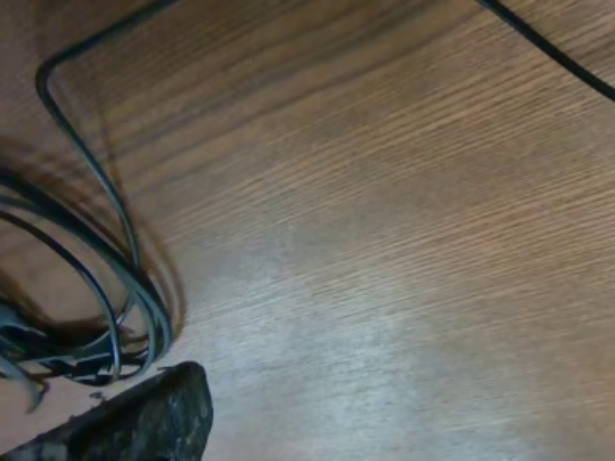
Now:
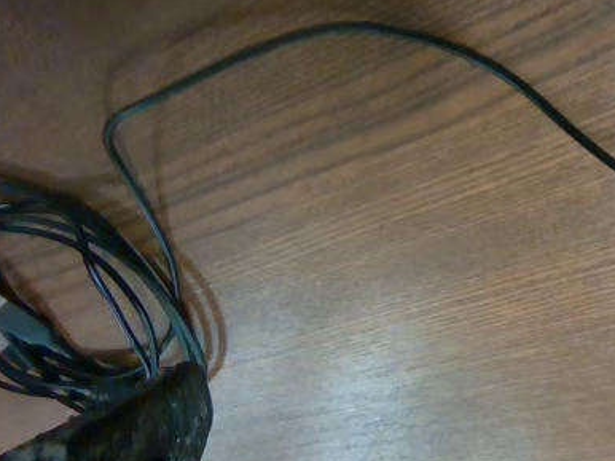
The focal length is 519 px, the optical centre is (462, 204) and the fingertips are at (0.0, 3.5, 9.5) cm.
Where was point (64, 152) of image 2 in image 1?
[6, 95]
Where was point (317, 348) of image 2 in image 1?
[294, 295]
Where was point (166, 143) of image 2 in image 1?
[112, 84]
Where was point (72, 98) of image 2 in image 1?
[9, 33]
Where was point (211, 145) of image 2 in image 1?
[162, 82]
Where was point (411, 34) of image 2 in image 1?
out of view
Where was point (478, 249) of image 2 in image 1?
[455, 183]
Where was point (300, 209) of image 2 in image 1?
[265, 148]
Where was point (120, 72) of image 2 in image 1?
[58, 2]
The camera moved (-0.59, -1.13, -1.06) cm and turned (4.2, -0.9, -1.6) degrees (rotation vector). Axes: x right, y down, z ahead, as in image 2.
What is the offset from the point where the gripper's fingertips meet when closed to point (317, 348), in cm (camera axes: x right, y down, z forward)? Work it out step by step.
Match in image 1: (294, 295)
Lens distortion: small
Corrected for the turn = (294, 295) rotated by (-4.2, 0.9, 1.6) degrees = (297, 330)
Shift in x = 297 - 317 = -20 px
Pixels from centre = 297 - 462 = -165 px
Depth = (focal length * move right - pixels from centre * move ahead) / shift = (519 * (-0.59) - (-165) * (-1.06)) / (-20) = (-306.21 - 174.9) / (-20) = -481.11 / (-20) = 24.1 cm
Right of the camera = (x - centre x) * depth / focal length = (317 - 462) * 24.1 / 519 = -6.7 cm
Down from the camera = (y - centre y) * depth / focal length = (348 - 204) * 24.1 / 519 = 6.7 cm
From the fingertips = (right, down, depth) - fingertips = (-6.7, 6.7, 24.1) - (0.0, 3.5, 9.5) = (-6.7, 3.2, 14.6) cm
Would closing now pinch that exact spot? no
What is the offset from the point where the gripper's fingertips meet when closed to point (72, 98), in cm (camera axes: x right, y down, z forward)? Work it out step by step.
Match in image 1: (9, 33)
Lens distortion: small
Corrected for the turn = (9, 33) rotated by (-4.2, 0.9, 1.6) degrees = (37, 64)
Shift in x = 37 - 72 = -35 px
Pixels from centre = 37 - 462 = -425 px
Depth = (focal length * move right - pixels from centre * move ahead) / shift = (519 * (-0.59) - (-425) * (-1.06)) / (-35) = (-306.21 - 450.5) / (-35) = -756.71 / (-35) = 21.6 cm
Right of the camera ≈ -16.4 cm
Down from the camera ≈ -4.5 cm
From the fingertips = (right, down, depth) - fingertips = (-16.4, -4.5, 21.6) - (0.0, 3.5, 9.5) = (-16.4, -8.0, 12.1) cm
Would closing now pinch that exact spot? no
